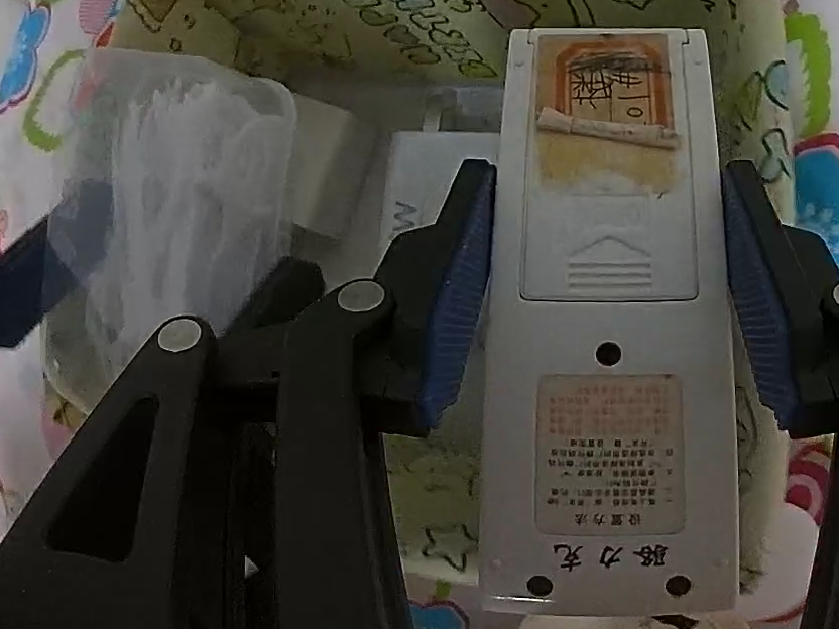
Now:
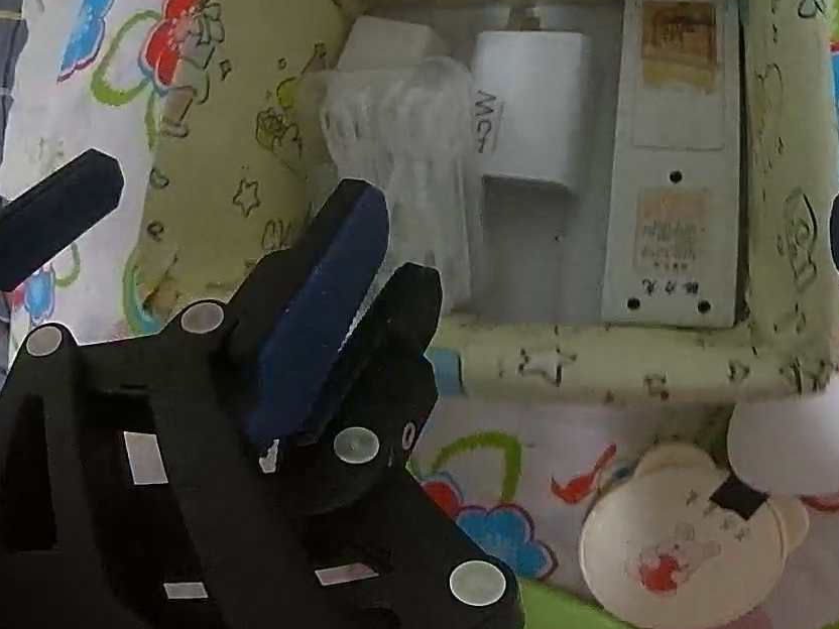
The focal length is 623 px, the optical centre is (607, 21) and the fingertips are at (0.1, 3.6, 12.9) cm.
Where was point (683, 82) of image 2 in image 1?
[614, 174]
